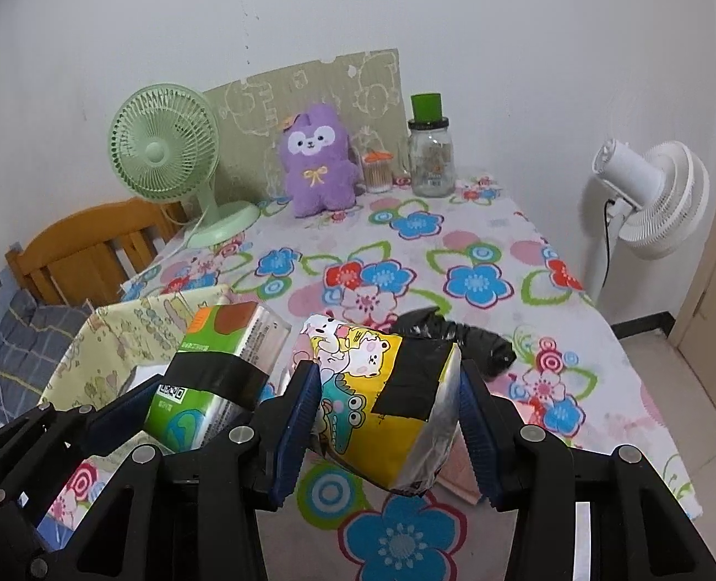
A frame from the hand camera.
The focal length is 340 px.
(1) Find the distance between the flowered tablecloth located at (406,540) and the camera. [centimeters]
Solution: ~18.1 centimeters
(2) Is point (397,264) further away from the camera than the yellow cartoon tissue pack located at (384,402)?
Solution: yes
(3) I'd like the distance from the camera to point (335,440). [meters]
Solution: ~0.108 meters
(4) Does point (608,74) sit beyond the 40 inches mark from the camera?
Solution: no
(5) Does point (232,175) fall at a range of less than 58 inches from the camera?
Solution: yes
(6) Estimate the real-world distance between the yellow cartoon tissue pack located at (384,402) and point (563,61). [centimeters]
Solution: ~80.2 centimeters
